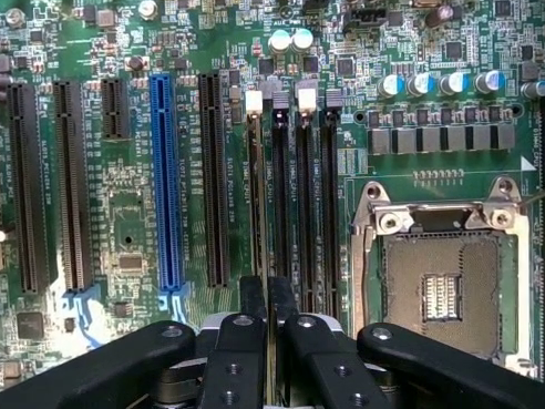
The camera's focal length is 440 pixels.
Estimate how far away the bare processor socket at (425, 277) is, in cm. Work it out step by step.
True size ~ 7.7 cm
Opposite edges: (354, 279), (529, 275)
Size in pixels = sqrt((529 - 354)**2 + (279 - 275)**2) = 175 px
Distance = focal length * true size / size in pixels = 440 * 7.7 / 175 = 19.4 cm
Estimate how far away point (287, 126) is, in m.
0.182
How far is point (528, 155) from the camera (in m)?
0.186
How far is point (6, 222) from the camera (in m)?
0.196
